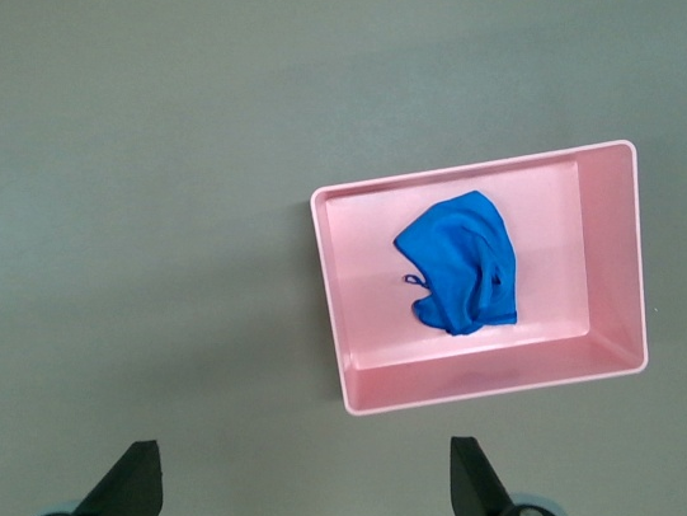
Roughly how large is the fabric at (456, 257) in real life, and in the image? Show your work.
Real size ~ 15.6 cm
Endpoints: (441, 202), (477, 329)
Size in pixels = sqrt((477 - 441)**2 + (329 - 202)**2) = 132 px
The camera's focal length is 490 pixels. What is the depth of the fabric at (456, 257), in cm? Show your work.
Depth = focal length * real size / size in pixels = 490 * 15.6 / 132 = 57.9 cm
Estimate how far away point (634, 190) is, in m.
0.477
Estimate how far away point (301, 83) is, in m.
0.552
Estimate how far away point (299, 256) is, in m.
0.589
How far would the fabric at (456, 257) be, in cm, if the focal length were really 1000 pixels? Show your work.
Depth = focal length * real size / size in pixels = 1000 * 15.6 / 132 = 118.2 cm
